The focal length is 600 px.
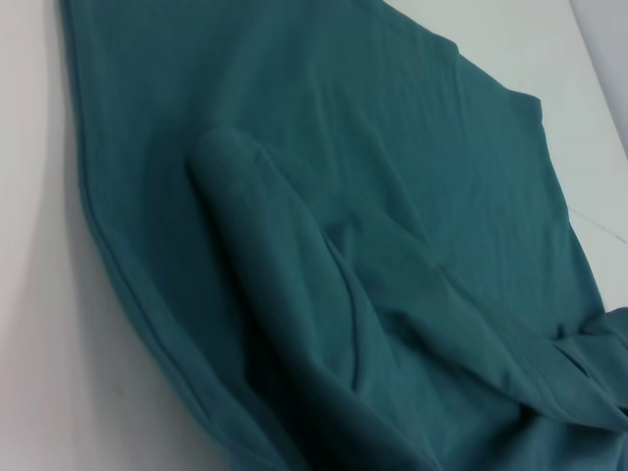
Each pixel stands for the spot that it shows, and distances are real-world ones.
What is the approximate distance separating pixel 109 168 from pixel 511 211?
380 millimetres

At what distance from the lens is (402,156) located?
425 millimetres

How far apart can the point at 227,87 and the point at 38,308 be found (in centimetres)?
16.3

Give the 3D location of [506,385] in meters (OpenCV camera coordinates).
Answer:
(0.123, 0.090, 0.373)

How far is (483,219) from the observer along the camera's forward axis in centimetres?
47.7

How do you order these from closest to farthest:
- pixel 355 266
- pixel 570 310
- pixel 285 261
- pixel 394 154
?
pixel 285 261
pixel 355 266
pixel 394 154
pixel 570 310

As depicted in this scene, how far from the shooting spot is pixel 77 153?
24.2cm

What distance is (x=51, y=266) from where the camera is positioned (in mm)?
216

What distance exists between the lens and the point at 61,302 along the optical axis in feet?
0.70

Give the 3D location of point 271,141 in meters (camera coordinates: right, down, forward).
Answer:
(-0.020, -0.054, 0.329)

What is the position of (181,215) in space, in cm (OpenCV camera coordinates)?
(-5.6, -1.1, 26.4)

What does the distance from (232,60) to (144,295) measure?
159 millimetres

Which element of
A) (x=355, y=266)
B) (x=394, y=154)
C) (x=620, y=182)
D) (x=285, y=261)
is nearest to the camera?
(x=285, y=261)

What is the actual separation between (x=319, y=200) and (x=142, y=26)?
0.13 metres

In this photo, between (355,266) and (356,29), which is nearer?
(355,266)

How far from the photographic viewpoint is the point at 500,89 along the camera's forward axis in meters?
0.63

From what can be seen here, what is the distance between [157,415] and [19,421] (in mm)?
48

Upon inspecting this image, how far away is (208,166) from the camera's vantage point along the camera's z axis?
27.6 cm

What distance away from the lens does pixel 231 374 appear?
24.8 centimetres

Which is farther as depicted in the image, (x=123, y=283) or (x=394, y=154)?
(x=394, y=154)

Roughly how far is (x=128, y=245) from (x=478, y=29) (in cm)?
54.8

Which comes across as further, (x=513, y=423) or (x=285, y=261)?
(x=513, y=423)

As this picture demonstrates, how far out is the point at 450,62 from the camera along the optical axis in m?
0.55
